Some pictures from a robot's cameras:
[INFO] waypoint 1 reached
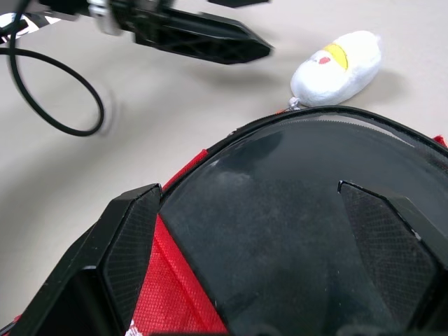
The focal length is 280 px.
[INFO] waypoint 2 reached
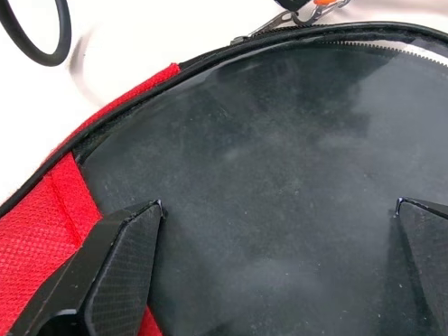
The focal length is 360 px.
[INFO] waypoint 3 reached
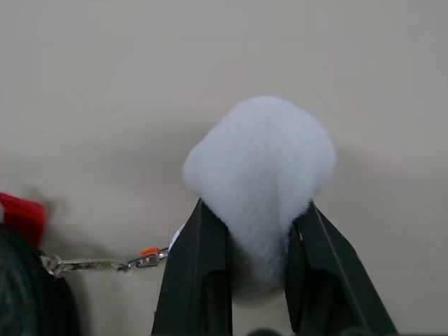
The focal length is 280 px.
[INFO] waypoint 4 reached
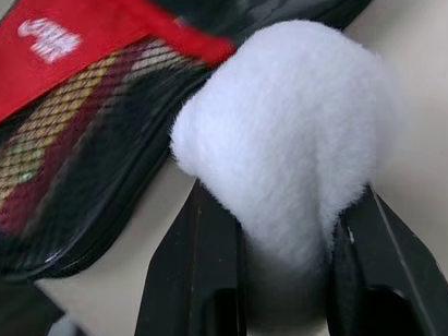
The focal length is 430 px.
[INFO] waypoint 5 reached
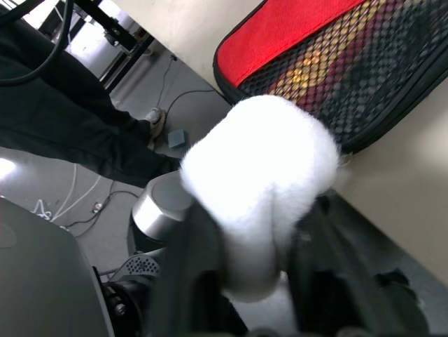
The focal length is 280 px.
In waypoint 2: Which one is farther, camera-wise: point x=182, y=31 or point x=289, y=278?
point x=182, y=31
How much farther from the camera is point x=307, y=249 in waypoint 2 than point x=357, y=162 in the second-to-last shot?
3.1 cm
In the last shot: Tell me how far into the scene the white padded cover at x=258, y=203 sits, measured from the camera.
~6.2 cm
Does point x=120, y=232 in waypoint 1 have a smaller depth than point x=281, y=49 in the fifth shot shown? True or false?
true
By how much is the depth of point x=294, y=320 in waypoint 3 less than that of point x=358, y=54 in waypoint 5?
9.4 cm
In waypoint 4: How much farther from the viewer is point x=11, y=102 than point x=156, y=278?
~12.9 cm
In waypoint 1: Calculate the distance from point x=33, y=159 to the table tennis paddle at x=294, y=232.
~24.7 cm
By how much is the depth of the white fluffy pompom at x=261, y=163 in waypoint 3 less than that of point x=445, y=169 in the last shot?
6.5 cm
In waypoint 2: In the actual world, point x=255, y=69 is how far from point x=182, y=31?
~5.7 cm
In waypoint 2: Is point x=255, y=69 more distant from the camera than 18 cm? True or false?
false
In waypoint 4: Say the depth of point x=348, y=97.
~6.7 cm
